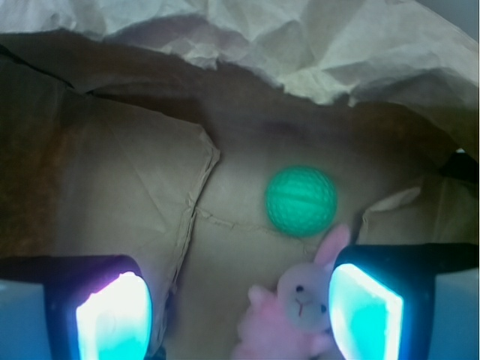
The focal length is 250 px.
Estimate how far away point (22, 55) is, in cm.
9.6
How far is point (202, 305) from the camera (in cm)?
15.1
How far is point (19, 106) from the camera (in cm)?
11.4
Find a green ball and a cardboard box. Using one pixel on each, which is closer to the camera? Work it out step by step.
Green ball: pixel (300, 200), depth ≈ 11.7 cm
Cardboard box: pixel (112, 188), depth ≈ 15.8 cm
Compare the depths: 11.7 < 15.8
Answer: green ball
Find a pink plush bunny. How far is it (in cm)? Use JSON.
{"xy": [295, 307], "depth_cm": 12.3}
